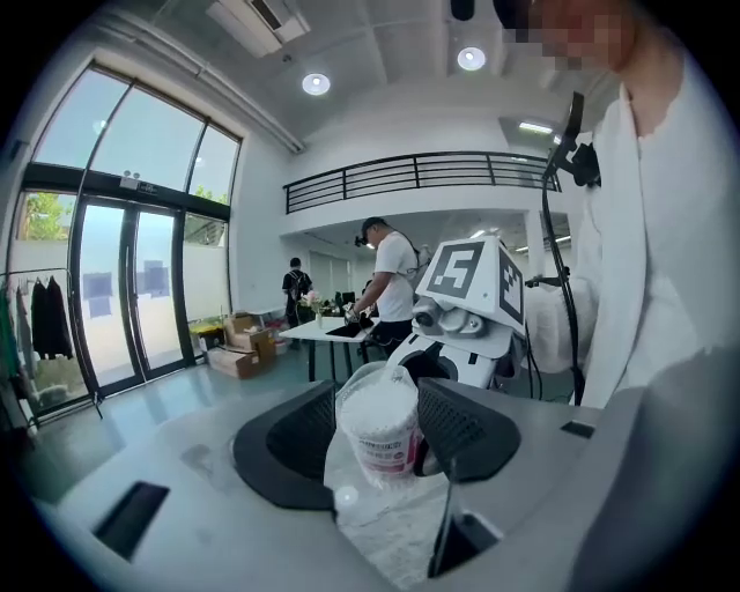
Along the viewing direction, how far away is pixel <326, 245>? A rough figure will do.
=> 551 centimeters.
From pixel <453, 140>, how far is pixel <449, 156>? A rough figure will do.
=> 43 centimeters.
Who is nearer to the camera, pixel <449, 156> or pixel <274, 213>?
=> Pixel <449, 156>.
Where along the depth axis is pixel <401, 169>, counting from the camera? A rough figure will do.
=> 297 centimeters.
